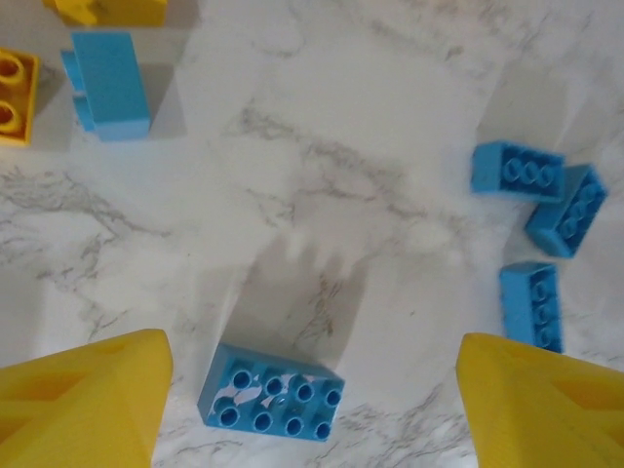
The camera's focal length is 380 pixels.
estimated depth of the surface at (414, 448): 24 centimetres.
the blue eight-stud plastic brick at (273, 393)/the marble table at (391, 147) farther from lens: The marble table.
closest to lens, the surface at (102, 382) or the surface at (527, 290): The surface at (102, 382).
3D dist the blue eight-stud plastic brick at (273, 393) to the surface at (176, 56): 16 centimetres.
